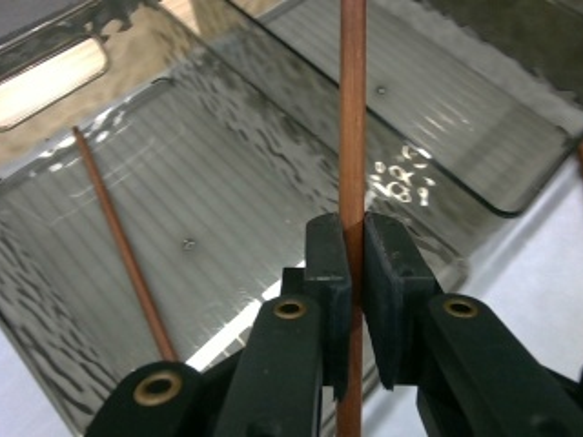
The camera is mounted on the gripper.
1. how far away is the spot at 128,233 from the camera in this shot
10.2 inches.
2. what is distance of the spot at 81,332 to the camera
9.0 inches.
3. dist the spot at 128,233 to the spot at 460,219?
7.9 inches.
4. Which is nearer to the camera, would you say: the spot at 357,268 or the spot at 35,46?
The spot at 357,268.
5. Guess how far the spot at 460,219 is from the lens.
7.9 inches.
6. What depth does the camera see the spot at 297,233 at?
10.0 inches.
